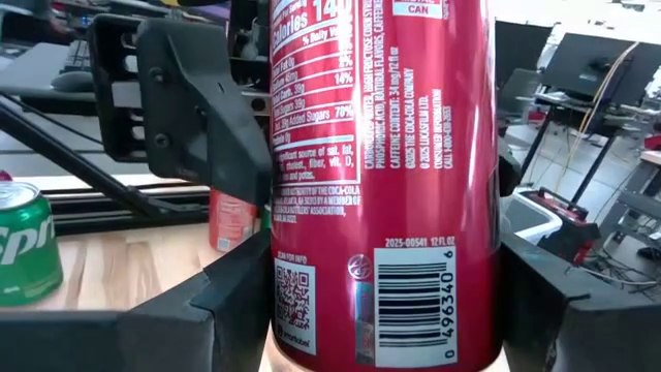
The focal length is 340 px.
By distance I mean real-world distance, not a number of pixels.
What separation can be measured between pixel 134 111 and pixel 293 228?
0.11 meters

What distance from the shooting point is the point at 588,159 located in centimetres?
285.7

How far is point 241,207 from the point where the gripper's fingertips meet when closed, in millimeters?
384

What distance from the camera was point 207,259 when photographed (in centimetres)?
50.0

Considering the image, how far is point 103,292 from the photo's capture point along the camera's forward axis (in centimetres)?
40.9

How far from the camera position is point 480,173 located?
0.247 feet

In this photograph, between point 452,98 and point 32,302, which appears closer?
point 452,98

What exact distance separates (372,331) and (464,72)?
0.06 metres

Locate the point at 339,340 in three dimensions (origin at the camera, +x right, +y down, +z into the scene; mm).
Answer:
(1, 32, 71)

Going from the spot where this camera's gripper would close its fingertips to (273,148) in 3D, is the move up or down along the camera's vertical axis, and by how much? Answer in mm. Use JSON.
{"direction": "up", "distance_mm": 30}

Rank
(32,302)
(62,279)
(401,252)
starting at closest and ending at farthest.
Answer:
1. (401,252)
2. (32,302)
3. (62,279)

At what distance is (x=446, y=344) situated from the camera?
6.9cm

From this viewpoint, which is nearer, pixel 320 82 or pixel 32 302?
pixel 320 82

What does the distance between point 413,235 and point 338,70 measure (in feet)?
0.13

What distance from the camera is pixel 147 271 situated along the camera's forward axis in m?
0.46

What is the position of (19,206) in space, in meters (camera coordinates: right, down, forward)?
(-0.312, 0.016, 0.326)

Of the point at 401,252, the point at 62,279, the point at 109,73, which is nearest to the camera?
the point at 401,252

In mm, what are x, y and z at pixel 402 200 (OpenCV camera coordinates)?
(14, 2, 69)

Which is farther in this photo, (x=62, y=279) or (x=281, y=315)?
(x=62, y=279)

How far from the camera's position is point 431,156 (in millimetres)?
71

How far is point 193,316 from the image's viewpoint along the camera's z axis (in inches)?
2.21

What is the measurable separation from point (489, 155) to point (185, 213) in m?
0.55

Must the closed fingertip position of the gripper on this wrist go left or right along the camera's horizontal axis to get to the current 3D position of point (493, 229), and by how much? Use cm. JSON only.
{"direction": "right", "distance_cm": 2.6}

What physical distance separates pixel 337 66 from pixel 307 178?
2.6cm

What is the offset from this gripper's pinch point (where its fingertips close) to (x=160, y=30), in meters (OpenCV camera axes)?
(-0.076, -0.078, 0.016)

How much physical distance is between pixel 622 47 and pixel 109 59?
10.674ft

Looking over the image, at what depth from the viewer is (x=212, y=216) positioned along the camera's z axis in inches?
18.96
